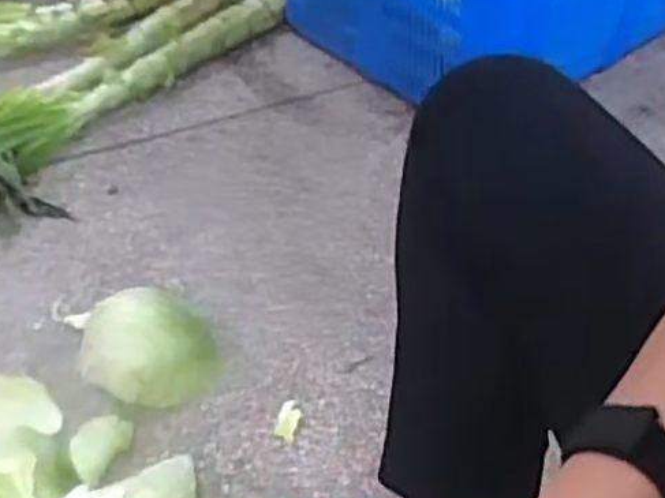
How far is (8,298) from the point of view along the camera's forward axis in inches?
38.56

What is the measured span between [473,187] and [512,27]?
0.605 m

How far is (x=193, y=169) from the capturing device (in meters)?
1.128

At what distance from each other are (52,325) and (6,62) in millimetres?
534

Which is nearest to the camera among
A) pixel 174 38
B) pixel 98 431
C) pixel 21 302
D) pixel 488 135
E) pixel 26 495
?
pixel 488 135

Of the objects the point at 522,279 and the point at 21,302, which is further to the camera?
the point at 21,302

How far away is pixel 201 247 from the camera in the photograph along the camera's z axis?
1.032 metres

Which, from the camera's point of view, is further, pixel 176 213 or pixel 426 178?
pixel 176 213

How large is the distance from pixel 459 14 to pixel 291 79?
29.3cm

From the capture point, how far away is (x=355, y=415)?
869mm

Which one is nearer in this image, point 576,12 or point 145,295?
point 145,295

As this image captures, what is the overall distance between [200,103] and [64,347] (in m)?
0.433

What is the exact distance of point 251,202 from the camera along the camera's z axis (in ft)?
3.595

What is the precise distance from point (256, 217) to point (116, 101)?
0.909 feet

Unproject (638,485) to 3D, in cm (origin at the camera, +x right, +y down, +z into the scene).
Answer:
(11.7, 9.0, 35.2)

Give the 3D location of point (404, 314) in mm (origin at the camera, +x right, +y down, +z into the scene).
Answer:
(48, 43, 614)

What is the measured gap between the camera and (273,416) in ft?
2.857

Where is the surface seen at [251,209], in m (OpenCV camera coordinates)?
(-0.091, -0.047, 1.087)

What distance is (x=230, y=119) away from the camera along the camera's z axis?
3.997ft

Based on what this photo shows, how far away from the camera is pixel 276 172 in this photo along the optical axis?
113.0cm

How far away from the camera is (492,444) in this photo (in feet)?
1.962

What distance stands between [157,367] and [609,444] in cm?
56.1

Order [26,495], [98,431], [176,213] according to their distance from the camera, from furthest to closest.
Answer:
[176,213], [98,431], [26,495]
